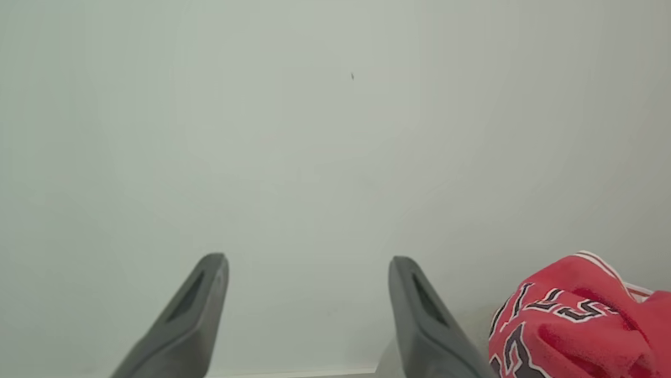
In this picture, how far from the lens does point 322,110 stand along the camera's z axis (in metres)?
0.631

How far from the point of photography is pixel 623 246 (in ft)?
2.300

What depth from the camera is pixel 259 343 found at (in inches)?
28.56

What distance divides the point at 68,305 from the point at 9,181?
0.236m

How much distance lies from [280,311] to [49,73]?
520mm

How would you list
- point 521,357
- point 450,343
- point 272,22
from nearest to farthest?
point 450,343, point 521,357, point 272,22

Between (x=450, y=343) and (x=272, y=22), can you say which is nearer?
(x=450, y=343)

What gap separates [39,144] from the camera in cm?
62.5

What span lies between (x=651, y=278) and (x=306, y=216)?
1.994 ft

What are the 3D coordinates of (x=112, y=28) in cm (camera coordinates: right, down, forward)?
(-32.0, -22.8, 59.2)

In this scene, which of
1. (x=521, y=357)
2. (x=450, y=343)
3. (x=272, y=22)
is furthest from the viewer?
(x=272, y=22)

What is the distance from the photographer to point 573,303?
0.935 ft

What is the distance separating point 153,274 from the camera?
2.244 ft

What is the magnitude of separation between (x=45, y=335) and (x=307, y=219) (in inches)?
21.57

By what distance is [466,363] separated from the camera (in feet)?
0.242

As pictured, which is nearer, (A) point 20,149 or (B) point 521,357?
(B) point 521,357

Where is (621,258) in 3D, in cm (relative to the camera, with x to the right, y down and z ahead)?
(48.4, 11.8, 70.4)

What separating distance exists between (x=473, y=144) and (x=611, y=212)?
0.266 meters

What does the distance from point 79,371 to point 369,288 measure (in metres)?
0.587

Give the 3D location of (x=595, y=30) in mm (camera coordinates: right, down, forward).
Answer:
(363, -221, 615)

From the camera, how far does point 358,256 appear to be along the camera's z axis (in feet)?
2.264

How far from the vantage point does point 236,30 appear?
1.969ft

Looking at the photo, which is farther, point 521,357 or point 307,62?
point 307,62
